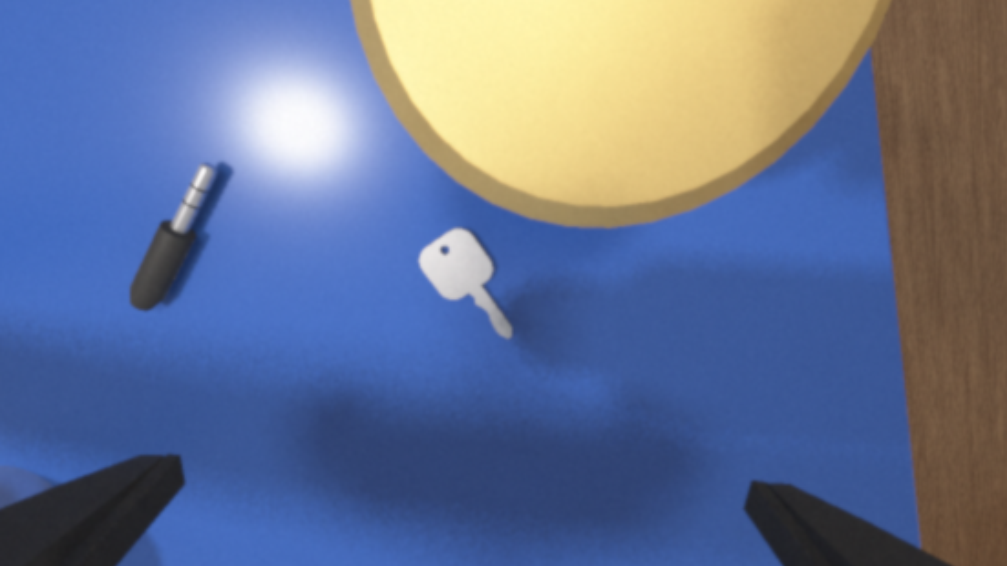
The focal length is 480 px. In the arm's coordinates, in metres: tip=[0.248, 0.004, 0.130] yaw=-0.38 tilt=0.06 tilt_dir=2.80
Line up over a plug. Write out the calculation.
Plug: pixel (170, 245)
Spot straight below the gripper: (492, 288)
Offset right in the picture ≈ -0.124 m
Offset up in the picture ≈ 0.013 m
Picture right, in the arm's axes = (cos(yaw), sin(yaw)) = (cos(-0.38), sin(-0.38)) = (0.929, -0.371)
Picture up, in the arm's axes = (-sin(yaw), cos(yaw)) = (0.371, 0.929)
Move = offset right × picture right + offset up × picture up = -0.124 × (0.929, -0.371) + 0.013 × (0.371, 0.929) = (-0.110, 0.058) m
Target = tip + move = (0.248, 0.004) + (-0.110, 0.058) = (0.138, 0.062) m
Distance to move = √((-0.110)² + 0.058²) = 0.124 m
Already lined up (within 0.02 m)? 0.124 ≥ 0.02, so no
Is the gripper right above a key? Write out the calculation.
Key: pixel (463, 272)
Spot straight below the gripper: (492, 288)
Offset right in the picture ≈ -0.012 m
Offset up in the picture ≈ 0.006 m
Picture right, in the arm's axes = (cos(yaw), sin(yaw)) = (cos(-0.38), sin(-0.38)) = (0.929, -0.371)
Picture up, in the arm's axes = (-sin(yaw), cos(yaw)) = (0.371, 0.929)
Move = offset right × picture right + offset up × picture up = -0.012 × (0.929, -0.371) + 0.006 × (0.371, 0.929) = (-0.009, 0.010) m
Target = tip + move = (0.248, 0.004) + (-0.009, 0.010) = (0.239, 0.014) m
Distance to move = √((-0.009)² + 0.010²) = 0.013 m
Lined up (within 0.02 m)? 0.013 < 0.02, so yes
